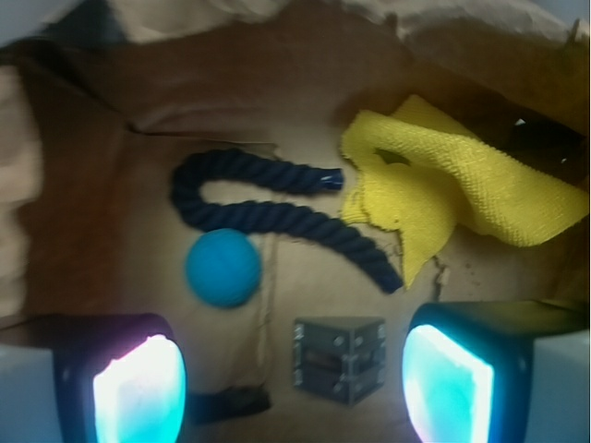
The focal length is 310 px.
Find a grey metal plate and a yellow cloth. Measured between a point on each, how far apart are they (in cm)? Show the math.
Grey metal plate: at (337, 358), depth ≈ 19.5 cm
Yellow cloth: at (443, 189), depth ≈ 20.4 cm
Gap across the image ≈ 13.3 cm
Depth gap = 20.4 - 19.5 = 0.9 cm
Straight-line distance = sqrt(gap across the image^2 + depth gap^2) = sqrt(13.3^2 + 0.9^2) = 13.3 cm
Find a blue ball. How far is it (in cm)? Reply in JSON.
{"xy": [223, 268], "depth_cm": 19.0}
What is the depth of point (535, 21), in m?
0.099
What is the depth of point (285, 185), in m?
0.221
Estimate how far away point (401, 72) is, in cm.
18.6
